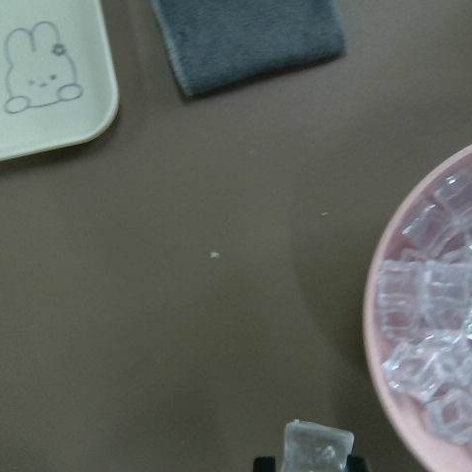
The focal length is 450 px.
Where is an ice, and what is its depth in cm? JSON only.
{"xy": [316, 447], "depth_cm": 15.3}
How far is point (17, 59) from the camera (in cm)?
34.1
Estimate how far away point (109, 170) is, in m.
0.334
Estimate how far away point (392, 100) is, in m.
0.323
